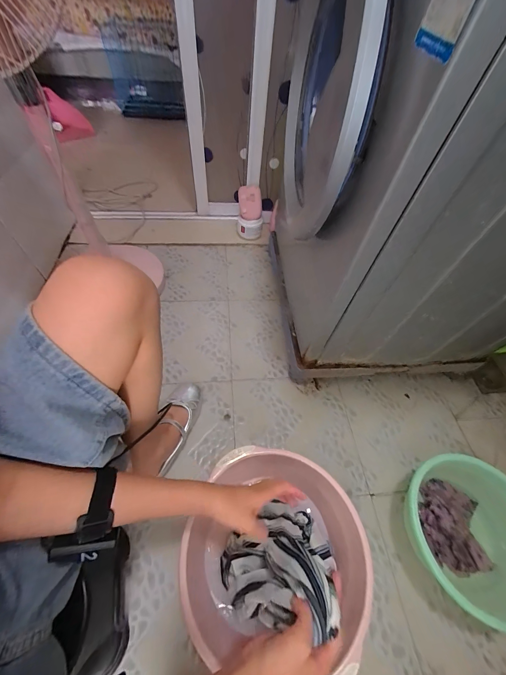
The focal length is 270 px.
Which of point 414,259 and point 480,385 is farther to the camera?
point 480,385

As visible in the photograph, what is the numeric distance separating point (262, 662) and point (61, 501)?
265 mm

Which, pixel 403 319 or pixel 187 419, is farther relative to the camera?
pixel 187 419

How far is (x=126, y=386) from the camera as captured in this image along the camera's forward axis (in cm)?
35.9

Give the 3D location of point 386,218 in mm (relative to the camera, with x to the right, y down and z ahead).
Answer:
(172, -154, 344)

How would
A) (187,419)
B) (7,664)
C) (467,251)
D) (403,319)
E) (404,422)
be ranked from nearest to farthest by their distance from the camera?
(7,664)
(467,251)
(403,319)
(187,419)
(404,422)

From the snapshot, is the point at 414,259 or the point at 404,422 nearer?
the point at 414,259

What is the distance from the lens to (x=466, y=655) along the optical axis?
0.482 m

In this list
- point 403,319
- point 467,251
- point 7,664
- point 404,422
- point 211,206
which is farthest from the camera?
point 211,206

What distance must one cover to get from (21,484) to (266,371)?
579 mm

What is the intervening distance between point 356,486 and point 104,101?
2.383m

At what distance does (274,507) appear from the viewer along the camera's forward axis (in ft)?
1.866

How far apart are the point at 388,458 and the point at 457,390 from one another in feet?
1.076

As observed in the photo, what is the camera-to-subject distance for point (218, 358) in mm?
787

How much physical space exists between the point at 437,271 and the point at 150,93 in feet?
6.237

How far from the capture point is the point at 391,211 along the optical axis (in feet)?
1.103

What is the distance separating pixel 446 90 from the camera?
236mm

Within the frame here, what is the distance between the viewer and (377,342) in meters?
0.604

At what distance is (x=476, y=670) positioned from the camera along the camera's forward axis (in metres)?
0.471

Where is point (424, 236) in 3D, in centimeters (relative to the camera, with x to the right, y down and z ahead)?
(23.3, -13.7, 36.3)

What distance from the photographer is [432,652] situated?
48.4cm

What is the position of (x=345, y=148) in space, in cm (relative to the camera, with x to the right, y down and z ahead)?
(11.6, -23.7, 33.4)

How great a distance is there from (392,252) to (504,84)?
0.183 meters
